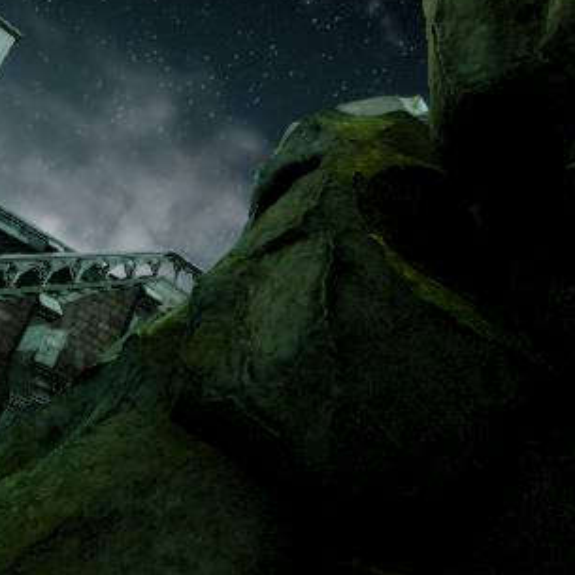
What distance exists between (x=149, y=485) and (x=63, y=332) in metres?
17.2

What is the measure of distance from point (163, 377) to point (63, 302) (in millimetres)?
16552

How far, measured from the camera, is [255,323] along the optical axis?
568 centimetres

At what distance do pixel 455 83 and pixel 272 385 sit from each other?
11.8 ft

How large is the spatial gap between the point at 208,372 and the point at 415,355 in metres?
1.90

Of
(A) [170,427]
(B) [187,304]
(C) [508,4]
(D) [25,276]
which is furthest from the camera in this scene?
(D) [25,276]

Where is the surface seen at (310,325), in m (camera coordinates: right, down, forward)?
(0.20, 0.33, 5.01)

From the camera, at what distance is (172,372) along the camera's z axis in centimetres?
609

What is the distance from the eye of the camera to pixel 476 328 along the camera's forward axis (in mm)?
5121

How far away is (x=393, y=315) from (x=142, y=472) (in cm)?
254

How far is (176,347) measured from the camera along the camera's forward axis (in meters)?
6.39

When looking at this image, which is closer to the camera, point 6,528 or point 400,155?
point 6,528

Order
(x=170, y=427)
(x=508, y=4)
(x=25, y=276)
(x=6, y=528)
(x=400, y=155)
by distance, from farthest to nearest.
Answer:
(x=25, y=276), (x=400, y=155), (x=508, y=4), (x=170, y=427), (x=6, y=528)

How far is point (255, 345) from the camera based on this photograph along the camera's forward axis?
17.8ft

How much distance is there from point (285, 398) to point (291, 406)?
0.08 m

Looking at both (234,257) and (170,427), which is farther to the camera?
(234,257)

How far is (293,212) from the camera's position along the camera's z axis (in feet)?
22.4

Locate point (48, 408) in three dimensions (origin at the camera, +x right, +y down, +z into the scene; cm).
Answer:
(-296, 153, 759)

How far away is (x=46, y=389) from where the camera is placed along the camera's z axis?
63.4 feet

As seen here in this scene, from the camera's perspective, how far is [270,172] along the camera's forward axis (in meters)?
9.38

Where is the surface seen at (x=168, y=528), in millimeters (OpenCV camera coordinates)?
(-960, 1979, 4833)

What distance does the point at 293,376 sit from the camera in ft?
16.1
